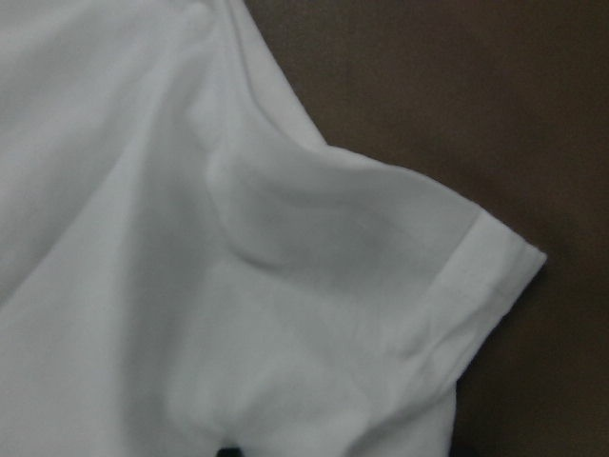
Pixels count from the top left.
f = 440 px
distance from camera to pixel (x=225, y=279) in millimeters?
147 millimetres.
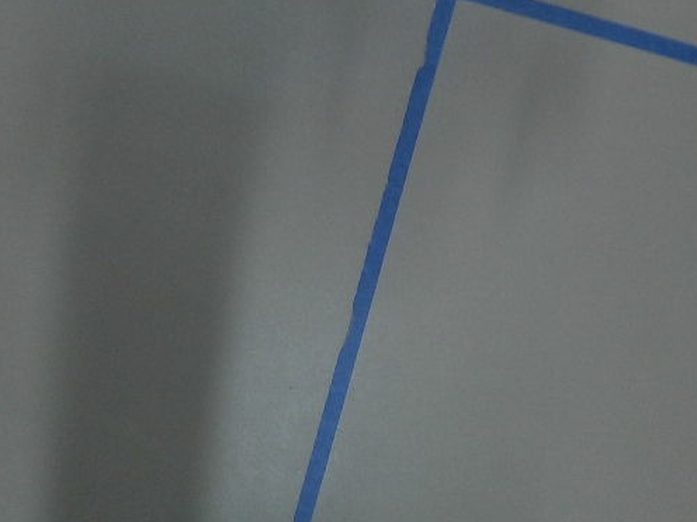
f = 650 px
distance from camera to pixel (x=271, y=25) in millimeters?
336 millimetres.
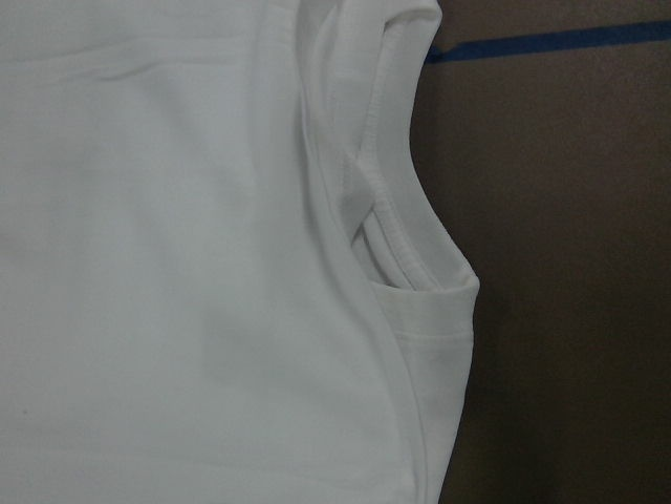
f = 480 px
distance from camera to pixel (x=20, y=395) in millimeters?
287 millimetres.
